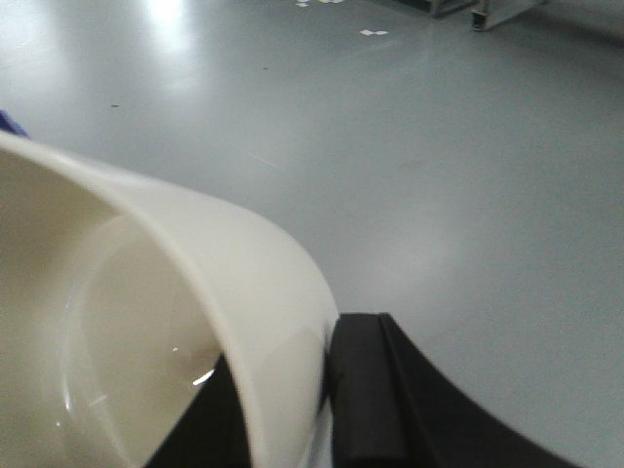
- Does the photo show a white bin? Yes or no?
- Yes.
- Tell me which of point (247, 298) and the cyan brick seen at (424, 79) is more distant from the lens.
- Not visible.
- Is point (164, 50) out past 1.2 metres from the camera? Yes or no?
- Yes.
